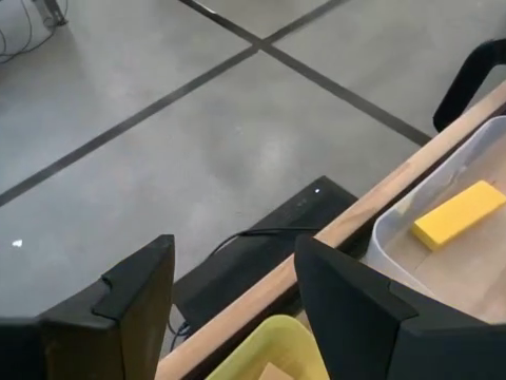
Width-wise, the yellow block at pixel column 478, row 201 comes in at 3.0 cm.
The yellow block at pixel column 478, row 201 has a depth from the camera of 32.4 cm.
